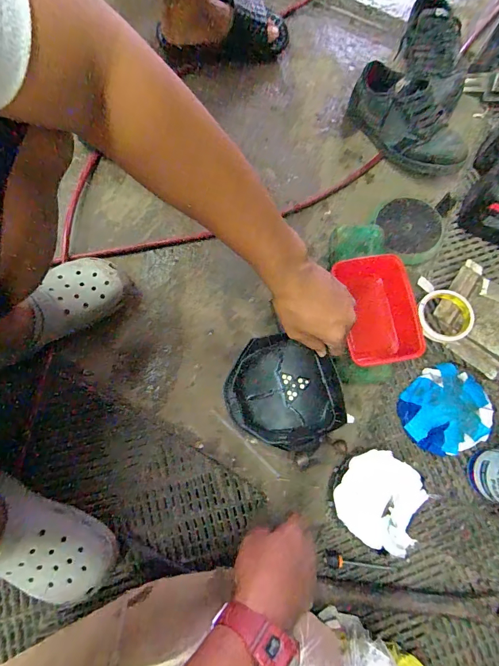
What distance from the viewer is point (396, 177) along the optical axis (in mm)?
730

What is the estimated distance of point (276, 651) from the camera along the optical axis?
287 millimetres

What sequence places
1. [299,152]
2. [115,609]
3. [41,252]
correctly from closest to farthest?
[41,252]
[115,609]
[299,152]

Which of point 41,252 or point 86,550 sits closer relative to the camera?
point 41,252

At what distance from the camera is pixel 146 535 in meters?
0.556

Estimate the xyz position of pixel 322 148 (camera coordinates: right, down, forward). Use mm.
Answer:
(158, -402, 773)

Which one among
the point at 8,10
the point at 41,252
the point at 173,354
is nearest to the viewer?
the point at 8,10

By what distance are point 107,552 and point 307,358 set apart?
0.413 metres

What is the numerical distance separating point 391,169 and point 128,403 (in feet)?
2.263

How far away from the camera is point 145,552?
551 mm

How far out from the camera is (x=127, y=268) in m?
0.674

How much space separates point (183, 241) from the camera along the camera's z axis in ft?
2.236

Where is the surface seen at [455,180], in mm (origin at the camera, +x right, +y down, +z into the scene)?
(411, -303, 707)

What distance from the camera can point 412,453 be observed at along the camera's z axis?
23.49 inches

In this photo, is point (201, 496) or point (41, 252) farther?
point (201, 496)

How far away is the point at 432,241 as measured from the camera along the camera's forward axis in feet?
2.206

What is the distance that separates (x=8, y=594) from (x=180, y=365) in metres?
0.420

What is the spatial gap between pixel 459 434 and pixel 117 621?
0.569m

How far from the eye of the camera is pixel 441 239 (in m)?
0.669

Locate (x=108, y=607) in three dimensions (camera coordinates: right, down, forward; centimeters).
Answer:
(-18.7, 36.5, 47.1)

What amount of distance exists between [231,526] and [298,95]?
2.862 feet

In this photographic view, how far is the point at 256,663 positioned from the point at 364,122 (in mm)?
871

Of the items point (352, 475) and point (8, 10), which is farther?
point (352, 475)
